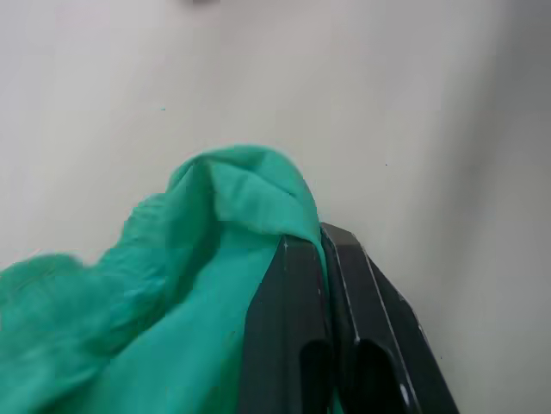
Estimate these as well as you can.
Please tell me whether pixel (392, 304) or pixel (257, 203) is farther from the camera. Answer in a sentence. Answer: Pixel (257, 203) is more distant.
In terms of distance to the camera, which is greater: pixel (320, 283) or pixel (142, 303)? Tell me briefly. Answer: Pixel (142, 303).
How far do you reckon pixel (236, 221) is from pixel (320, 283)? Tell me briefly. Answer: About 4.0 cm, straight-line.
What's the length of the vector from pixel (234, 221) to pixel (142, 303)? Tell me briefly. Answer: 3.5 cm or so.
Estimate the camera's range to pixel (234, 221). Answer in a sentence. Answer: It's about 9.9 cm away.
Give me the depth of pixel (183, 244). Answer in a sentence. Answer: I'd say 10.3 cm.
Taking depth into account, what's the distance between pixel (257, 203) and pixel (392, 304)? Tell me briefly. Answer: About 4.5 cm.
